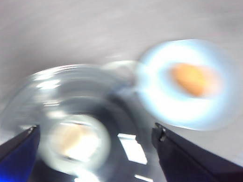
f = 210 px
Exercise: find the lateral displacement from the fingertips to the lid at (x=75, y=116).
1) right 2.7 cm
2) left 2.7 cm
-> 2
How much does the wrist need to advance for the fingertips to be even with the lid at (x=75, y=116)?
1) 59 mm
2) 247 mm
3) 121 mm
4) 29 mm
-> 3
